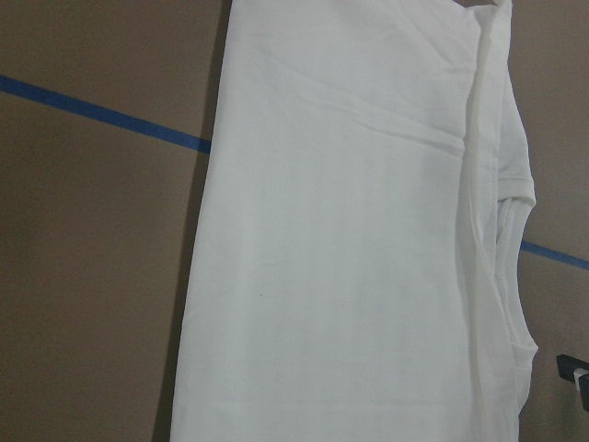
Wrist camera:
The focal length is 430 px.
Is the camera more than 300 mm away from the surface at x=352, y=36? Answer yes or no.
Answer:
yes
What's the distance from my viewpoint to the surface at x=50, y=267? Roughly is fine.
Answer:
about 263 mm
In this picture, how far from the camera is the surface at x=322, y=305? Roughly is fine.
Answer:
about 335 mm
distance camera the surface at x=378, y=289
Roughly is fine.
Answer:
about 358 mm
Straight-line distance, the surface at x=322, y=305 to the surface at x=393, y=69? Roughly is fine.
Answer:
about 225 mm
